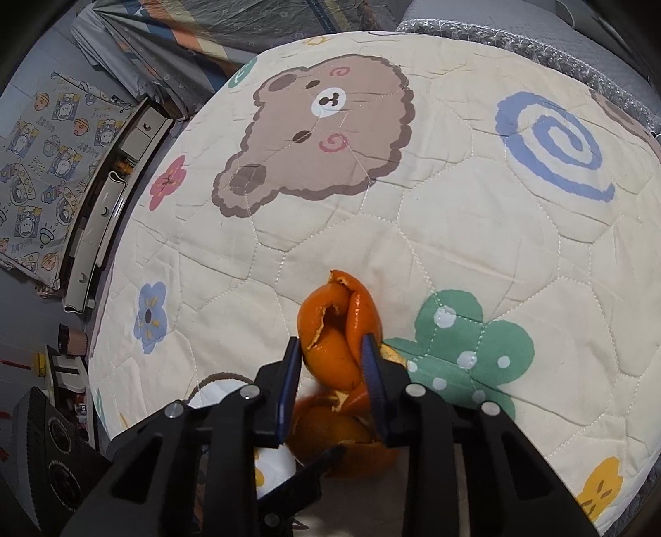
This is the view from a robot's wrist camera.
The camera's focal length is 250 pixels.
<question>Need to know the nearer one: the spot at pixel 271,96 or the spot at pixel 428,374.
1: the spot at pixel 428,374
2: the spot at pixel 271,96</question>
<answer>1</answer>
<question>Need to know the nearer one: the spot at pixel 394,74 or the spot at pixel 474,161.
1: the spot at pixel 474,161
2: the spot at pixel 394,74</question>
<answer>1</answer>
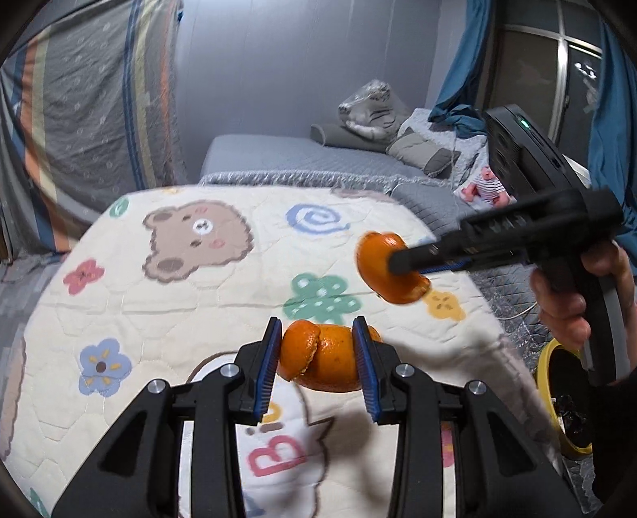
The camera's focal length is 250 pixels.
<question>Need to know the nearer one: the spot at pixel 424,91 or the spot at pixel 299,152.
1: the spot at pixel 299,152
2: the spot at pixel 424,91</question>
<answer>1</answer>
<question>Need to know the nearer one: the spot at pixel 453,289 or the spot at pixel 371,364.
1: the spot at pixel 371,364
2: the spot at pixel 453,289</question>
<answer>1</answer>
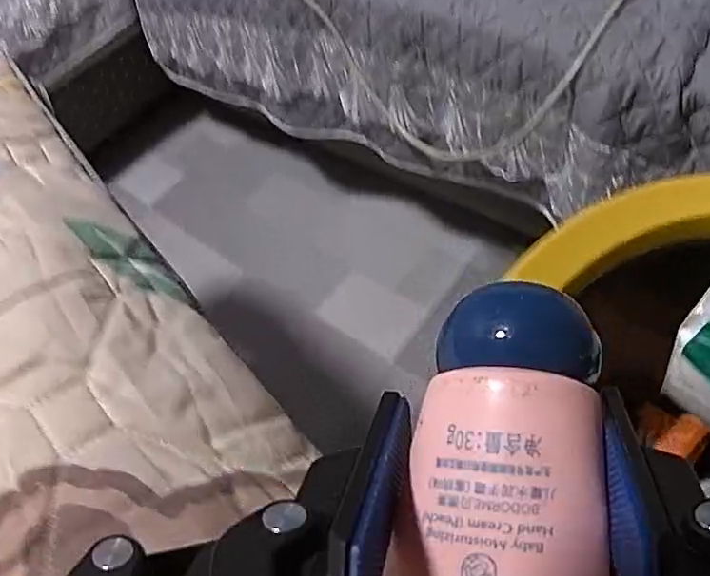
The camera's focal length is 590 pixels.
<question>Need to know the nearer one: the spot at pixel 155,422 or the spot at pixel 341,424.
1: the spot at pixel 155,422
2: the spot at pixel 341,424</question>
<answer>1</answer>
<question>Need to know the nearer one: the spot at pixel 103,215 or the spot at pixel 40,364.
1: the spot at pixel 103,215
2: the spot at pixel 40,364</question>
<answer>2</answer>
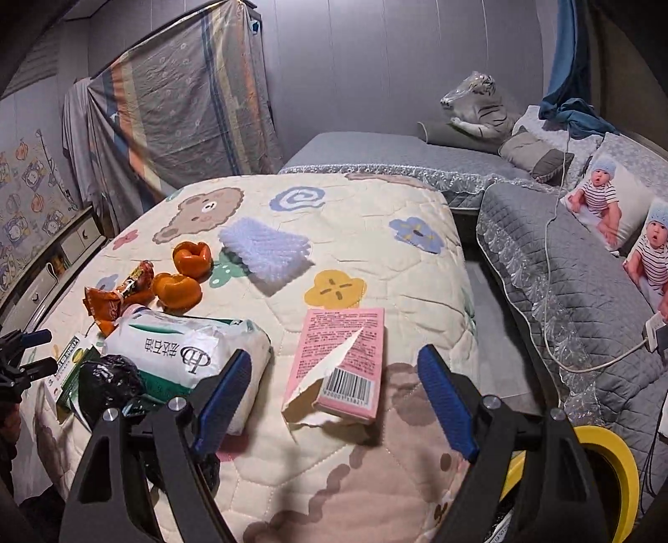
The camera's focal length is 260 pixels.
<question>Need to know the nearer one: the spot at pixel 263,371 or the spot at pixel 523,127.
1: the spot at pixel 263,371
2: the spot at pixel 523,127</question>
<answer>1</answer>
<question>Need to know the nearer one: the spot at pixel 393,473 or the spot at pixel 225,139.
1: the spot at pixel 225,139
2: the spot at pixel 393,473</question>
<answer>2</answer>
